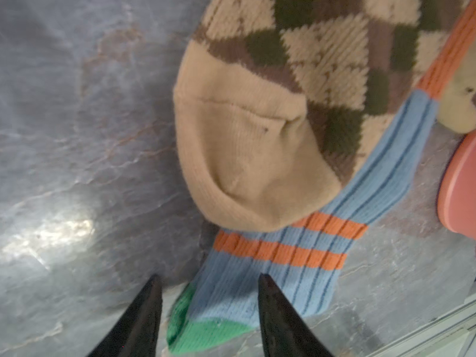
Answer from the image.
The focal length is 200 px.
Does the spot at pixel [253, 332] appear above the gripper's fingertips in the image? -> No.
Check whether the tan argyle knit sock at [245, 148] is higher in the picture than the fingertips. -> Yes.
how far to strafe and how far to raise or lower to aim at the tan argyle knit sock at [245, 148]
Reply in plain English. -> About 0.012 metres right and 0.064 metres up.
